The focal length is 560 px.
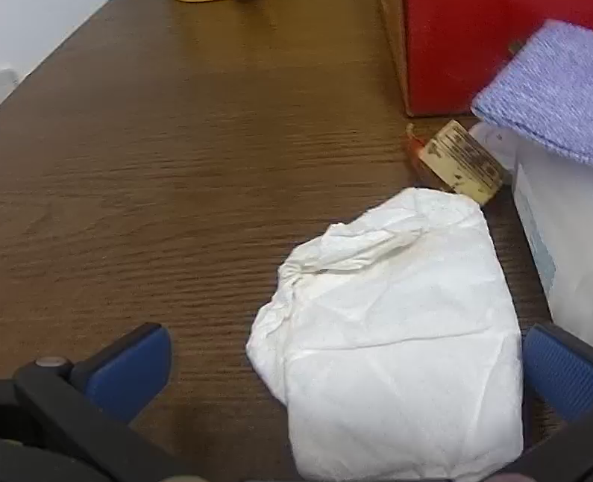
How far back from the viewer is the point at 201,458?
150 mm

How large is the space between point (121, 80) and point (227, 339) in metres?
0.238

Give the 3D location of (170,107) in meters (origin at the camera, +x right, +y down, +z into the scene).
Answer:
(-0.074, -0.076, 0.310)

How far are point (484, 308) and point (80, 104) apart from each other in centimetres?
28.4

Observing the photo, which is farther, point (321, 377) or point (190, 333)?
point (190, 333)

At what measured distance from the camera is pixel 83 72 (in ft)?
1.224

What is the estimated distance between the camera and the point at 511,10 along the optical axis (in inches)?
8.52

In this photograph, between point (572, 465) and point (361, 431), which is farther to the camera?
point (361, 431)

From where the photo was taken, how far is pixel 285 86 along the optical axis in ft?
1.015

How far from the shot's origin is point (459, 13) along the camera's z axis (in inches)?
8.69

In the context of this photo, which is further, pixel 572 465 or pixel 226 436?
pixel 226 436

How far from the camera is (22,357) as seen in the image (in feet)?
0.607

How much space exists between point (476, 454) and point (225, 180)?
163 millimetres

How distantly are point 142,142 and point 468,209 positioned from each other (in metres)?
0.174

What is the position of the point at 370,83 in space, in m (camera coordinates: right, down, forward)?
(0.040, -0.087, 0.299)

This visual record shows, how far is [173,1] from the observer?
476mm

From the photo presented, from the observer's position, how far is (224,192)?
9.50 inches

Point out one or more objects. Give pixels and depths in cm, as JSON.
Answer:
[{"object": "wooden table", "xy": [130, 177], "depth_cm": 26.0}, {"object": "crumpled white paper", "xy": [391, 357], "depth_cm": 14.9}]
